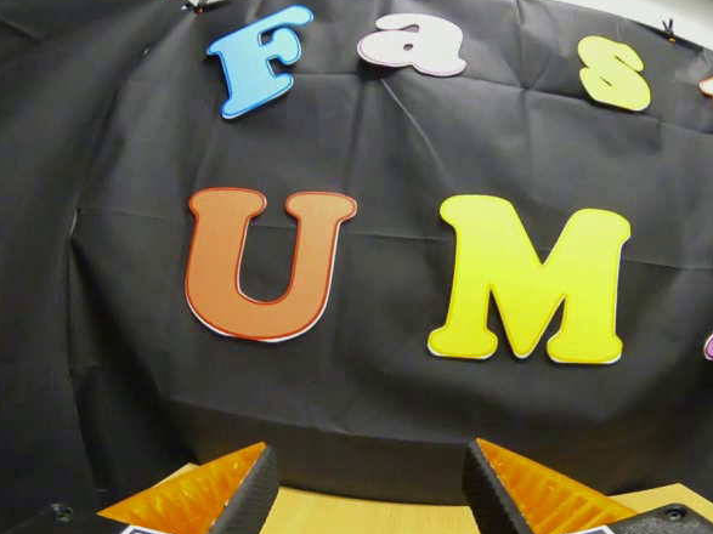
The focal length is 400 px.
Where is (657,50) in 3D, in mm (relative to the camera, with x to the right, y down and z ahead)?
(1086, -958, 891)

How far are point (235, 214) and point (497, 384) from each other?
63.9 centimetres

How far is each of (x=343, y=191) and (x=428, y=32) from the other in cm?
64.6

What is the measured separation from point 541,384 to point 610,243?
1.166ft

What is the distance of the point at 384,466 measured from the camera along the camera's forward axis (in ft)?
2.143

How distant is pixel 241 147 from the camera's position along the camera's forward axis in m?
0.826

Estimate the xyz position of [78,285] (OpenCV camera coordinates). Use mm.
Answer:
(-631, 35, 717)

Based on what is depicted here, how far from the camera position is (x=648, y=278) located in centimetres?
65.3

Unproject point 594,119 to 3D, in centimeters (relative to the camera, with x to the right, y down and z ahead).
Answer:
(58.2, -43.2, 77.5)

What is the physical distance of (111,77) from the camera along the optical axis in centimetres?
80.3

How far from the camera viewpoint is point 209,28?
94.0cm

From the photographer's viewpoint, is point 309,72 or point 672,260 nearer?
point 672,260

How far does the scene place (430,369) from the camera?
2.178 ft

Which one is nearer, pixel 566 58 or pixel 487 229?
pixel 487 229

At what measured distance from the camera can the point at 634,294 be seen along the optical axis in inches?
25.61

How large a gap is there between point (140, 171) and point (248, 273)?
40.3 cm

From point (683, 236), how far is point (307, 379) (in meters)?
0.913

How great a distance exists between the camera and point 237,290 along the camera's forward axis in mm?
749

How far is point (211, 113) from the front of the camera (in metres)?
0.855

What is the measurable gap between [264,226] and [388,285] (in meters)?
0.287

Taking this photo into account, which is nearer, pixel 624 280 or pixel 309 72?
pixel 624 280
